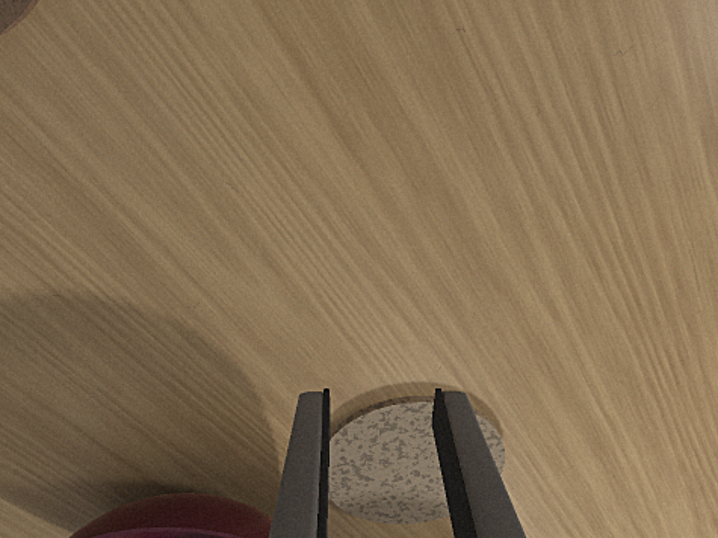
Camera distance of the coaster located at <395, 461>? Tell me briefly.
It's roughly 24.3 cm from the lens.
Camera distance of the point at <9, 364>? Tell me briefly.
It's roughly 20.4 cm from the lens.
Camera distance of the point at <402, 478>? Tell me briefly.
It's roughly 25.1 cm from the lens.
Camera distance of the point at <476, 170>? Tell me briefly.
It's roughly 17.1 cm from the lens.
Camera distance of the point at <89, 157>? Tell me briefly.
It's roughly 16.1 cm from the lens.
